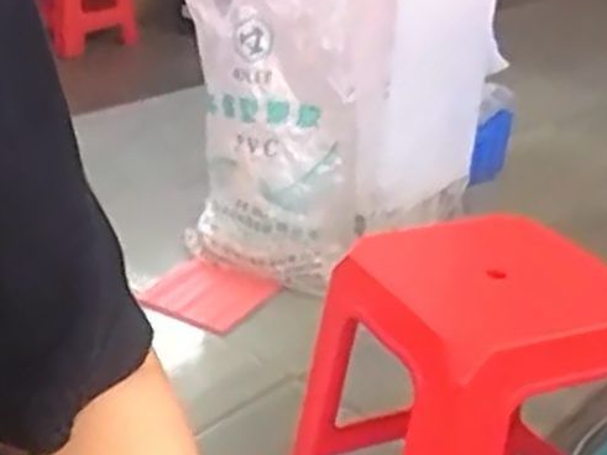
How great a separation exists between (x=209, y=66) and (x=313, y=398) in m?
0.909

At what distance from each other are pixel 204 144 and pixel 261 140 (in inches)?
7.77

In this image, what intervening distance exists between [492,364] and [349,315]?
173mm

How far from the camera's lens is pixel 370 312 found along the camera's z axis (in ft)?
3.596

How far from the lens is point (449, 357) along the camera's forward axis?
979mm

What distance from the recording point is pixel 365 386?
1.617 meters

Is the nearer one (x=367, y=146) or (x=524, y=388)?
(x=524, y=388)

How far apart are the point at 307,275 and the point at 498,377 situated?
2.816 feet

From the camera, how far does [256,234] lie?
1.952 m

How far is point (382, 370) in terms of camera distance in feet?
5.247

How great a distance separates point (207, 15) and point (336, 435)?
0.957 m

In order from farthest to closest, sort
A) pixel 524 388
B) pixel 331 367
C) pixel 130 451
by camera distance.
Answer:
pixel 331 367
pixel 524 388
pixel 130 451

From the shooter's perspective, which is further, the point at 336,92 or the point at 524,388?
the point at 336,92

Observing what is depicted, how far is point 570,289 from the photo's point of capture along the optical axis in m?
1.051

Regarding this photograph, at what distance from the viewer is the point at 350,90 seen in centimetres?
180.1

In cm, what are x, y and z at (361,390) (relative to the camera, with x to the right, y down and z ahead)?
(9.5, 26.8, 162.1)

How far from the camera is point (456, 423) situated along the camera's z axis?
1.072 meters

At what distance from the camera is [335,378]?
119.5 cm

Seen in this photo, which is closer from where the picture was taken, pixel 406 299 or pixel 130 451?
pixel 130 451

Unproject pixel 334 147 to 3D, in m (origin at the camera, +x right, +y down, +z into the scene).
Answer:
(0.055, -0.143, 1.762)

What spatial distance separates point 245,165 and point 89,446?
1.569 metres

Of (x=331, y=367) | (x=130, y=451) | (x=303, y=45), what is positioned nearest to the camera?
(x=130, y=451)

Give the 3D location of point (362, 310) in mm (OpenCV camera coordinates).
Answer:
(66, 94, 1106)
